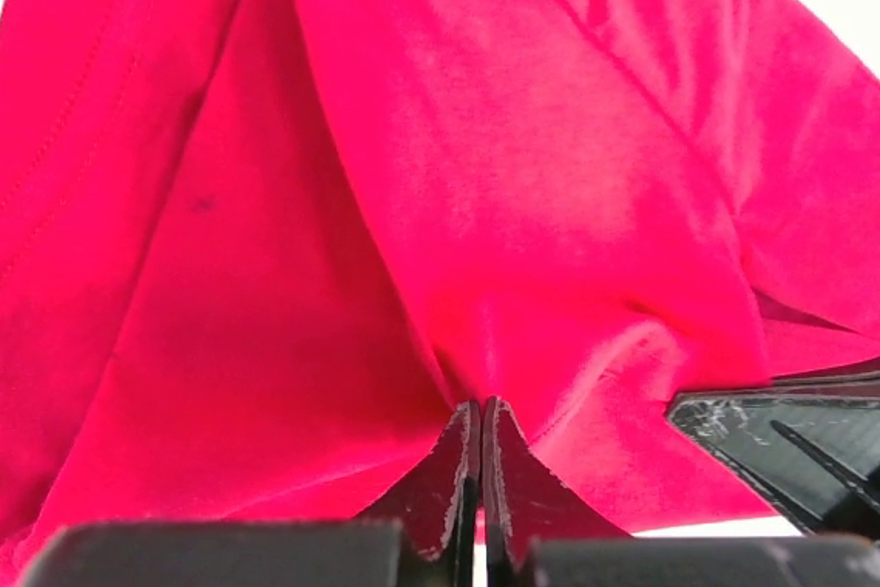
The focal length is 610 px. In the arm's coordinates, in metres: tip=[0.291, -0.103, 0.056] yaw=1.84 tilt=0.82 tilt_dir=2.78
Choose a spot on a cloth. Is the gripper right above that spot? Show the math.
Cloth: at (306, 210)
Going straight down, the gripper lands at: (426, 383)
Error right in the picture ≈ -0.030 m
Error up in the picture ≈ 0.050 m
Picture right, in the arm's axes = (cos(yaw), sin(yaw)) = (cos(1.84), sin(1.84)) = (-0.266, 0.964)
Picture up, in the arm's axes = (-sin(yaw), cos(yaw)) = (-0.964, -0.266)
Move = error right × picture right + error up × picture up = -0.030 × (-0.266, 0.964) + 0.050 × (-0.964, -0.266) = (-0.040, -0.042) m
Target = tip + move = (0.291, -0.103) + (-0.040, -0.042) = (0.251, -0.145) m
Distance to move = √((-0.040)² + (-0.042)²) = 0.058 m
Lined up (within 0.02 m)? 0.058 ≥ 0.02, so no
